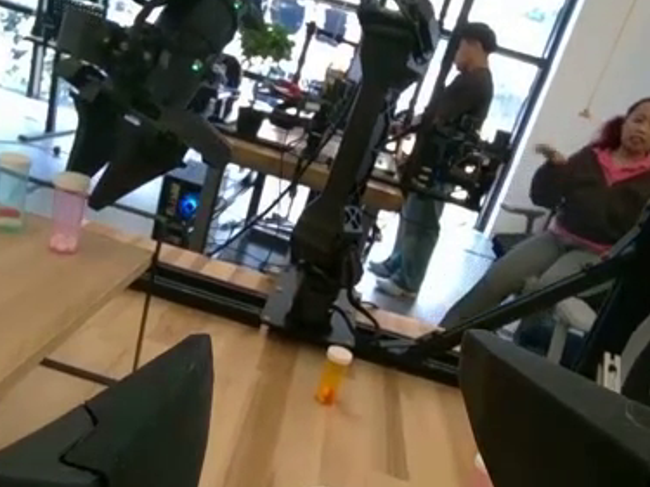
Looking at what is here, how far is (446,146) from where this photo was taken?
2526mm

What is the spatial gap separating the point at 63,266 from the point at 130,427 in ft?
1.305

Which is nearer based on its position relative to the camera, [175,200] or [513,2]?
[175,200]

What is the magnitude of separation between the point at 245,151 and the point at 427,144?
915 mm

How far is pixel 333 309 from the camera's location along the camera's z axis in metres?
0.771

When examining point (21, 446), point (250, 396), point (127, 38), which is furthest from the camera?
point (250, 396)

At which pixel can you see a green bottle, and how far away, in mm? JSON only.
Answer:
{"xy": [11, 186], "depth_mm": 437}

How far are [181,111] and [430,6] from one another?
37.2cm

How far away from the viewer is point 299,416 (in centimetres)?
58.8

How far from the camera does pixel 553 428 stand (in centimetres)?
7.7

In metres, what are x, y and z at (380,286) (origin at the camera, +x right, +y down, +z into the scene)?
(0.301, 0.242, 3.156)

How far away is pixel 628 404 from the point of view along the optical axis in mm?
76

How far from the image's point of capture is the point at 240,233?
9.378 feet

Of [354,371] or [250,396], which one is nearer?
[250,396]

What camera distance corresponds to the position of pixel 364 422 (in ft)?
2.019

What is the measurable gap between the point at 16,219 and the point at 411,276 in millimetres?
2792

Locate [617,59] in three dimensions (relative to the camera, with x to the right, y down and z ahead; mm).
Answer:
(2072, -1305, 4160)

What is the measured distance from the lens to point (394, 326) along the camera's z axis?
2.786ft
